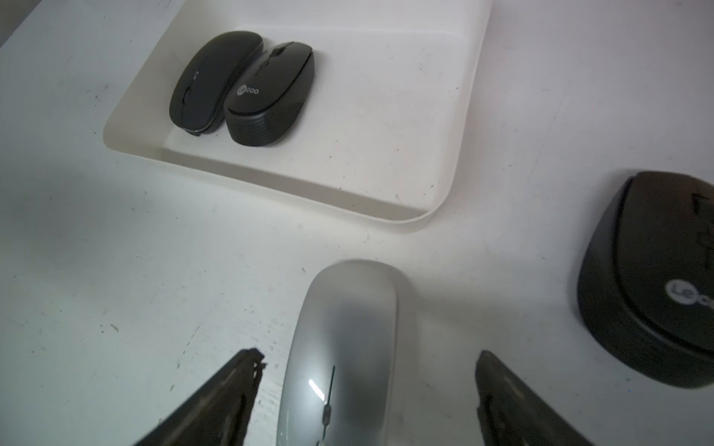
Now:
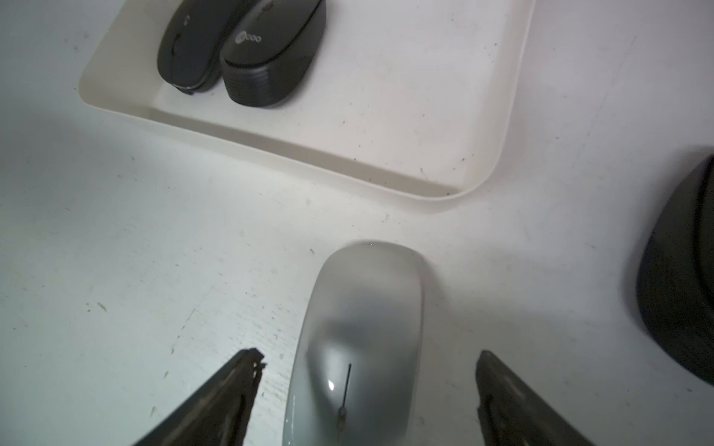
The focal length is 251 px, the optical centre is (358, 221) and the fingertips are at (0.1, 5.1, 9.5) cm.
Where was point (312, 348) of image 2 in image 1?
[302, 355]
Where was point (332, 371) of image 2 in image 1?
[318, 374]
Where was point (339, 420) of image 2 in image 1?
[325, 416]
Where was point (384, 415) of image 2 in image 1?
[363, 410]
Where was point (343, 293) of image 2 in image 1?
[330, 306]
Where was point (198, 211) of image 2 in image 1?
[203, 238]
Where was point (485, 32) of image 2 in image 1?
[448, 78]
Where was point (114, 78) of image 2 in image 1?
[132, 125]
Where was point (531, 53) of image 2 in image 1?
[486, 94]
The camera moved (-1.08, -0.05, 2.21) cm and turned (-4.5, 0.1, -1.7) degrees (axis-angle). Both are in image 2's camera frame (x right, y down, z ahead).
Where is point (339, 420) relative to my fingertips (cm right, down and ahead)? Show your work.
Match in image 1: (325, 416)
Lens distortion: small
With the camera's turn undone = (325, 416) rotated by (4.5, -0.1, 1.7) degrees = (321, 385)
Shift in y = 385 − 420 = -35 px
Pixels from centre = 385 − 221 = 164 px
Depth = (focal length × move down − pixels from centre × move ahead) ÷ shift = (251 × (-0.05) − 164 × 2.21) ÷ (-35) = (-12.55 − 362.44) ÷ (-35) = -374.99 ÷ (-35) = 10.7 cm
Right of the camera ≈ -0.8 cm
Down from the camera ≈ 8.0 cm
Offset = (right, down, depth) − fingertips = (-0.8, 8.0, 10.7) − (0.1, 5.1, 9.5) = (-0.9, 2.9, 1.2) cm
Would closing now pinch that exact spot? no
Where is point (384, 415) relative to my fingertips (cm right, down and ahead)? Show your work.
Match in image 1: (363, 410)
Lens distortion: small
With the camera's turn undone = (363, 410) rotated by (4.5, -0.1, 1.7) degrees = (357, 381)
Shift in y = 381 − 415 = -34 px
Pixels from centre = 381 − 221 = 160 px
Depth = (focal length × move down − pixels from centre × move ahead) ÷ shift = (251 × (-0.05) − 160 × 2.21) ÷ (-34) = (-12.55 − 353.6) ÷ (-34) = -366.15 ÷ (-34) = 10.8 cm
Right of the camera ≈ 1.1 cm
Down from the camera ≈ 7.8 cm
Offset = (right, down, depth) − fingertips = (1.1, 7.8, 10.8) − (0.1, 5.1, 9.5) = (1.0, 2.7, 1.3) cm
Would closing now pinch that exact spot? no
